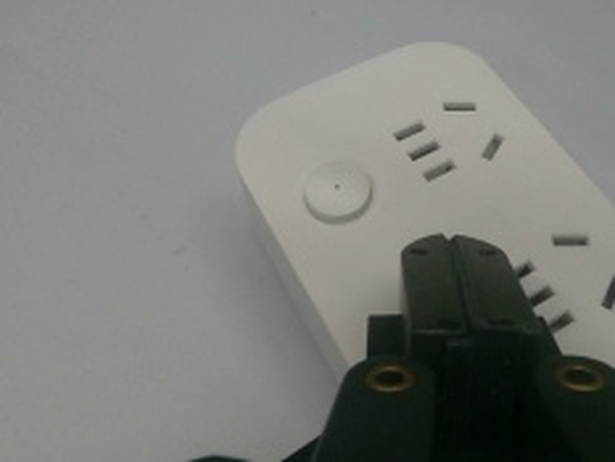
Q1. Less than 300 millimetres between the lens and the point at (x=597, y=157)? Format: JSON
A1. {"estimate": true}

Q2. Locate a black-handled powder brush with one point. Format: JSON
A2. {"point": null}

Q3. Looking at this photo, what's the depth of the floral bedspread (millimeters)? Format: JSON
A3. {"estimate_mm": null}

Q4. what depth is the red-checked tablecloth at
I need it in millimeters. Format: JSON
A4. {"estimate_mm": null}

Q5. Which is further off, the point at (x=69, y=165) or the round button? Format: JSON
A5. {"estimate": "point at (x=69, y=165)"}

